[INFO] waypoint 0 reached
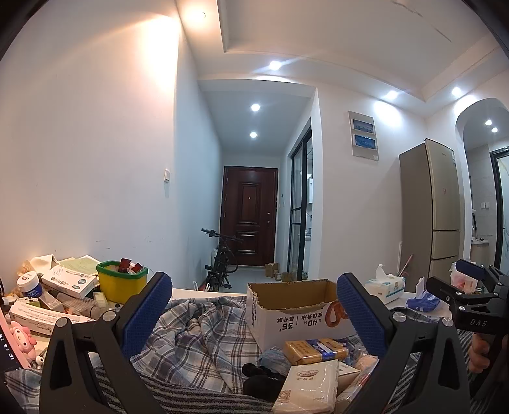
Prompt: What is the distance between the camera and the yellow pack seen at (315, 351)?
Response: 8.4 in

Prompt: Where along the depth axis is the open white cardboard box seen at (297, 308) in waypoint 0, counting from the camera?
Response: 11.3 in

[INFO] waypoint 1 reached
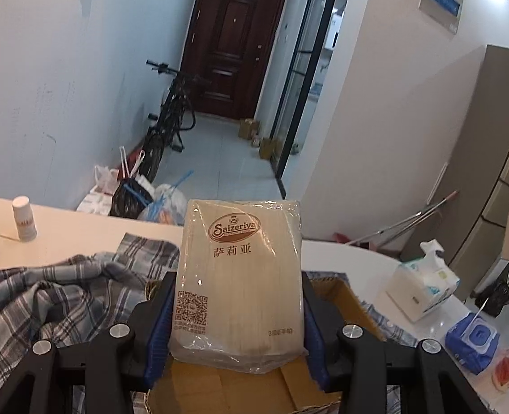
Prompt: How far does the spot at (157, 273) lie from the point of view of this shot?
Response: 13.4 in

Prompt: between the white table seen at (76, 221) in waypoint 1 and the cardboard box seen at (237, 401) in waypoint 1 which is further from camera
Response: the white table

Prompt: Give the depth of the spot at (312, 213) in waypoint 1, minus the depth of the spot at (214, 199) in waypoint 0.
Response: -71.5 in

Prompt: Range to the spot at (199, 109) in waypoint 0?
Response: 78.7 in

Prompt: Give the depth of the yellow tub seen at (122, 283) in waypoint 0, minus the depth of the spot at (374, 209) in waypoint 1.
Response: -50.8 in

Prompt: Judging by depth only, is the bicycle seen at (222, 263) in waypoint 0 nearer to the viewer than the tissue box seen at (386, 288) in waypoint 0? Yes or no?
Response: no

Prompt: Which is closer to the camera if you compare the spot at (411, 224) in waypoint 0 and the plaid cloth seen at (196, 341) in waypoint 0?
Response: the plaid cloth seen at (196, 341) in waypoint 0

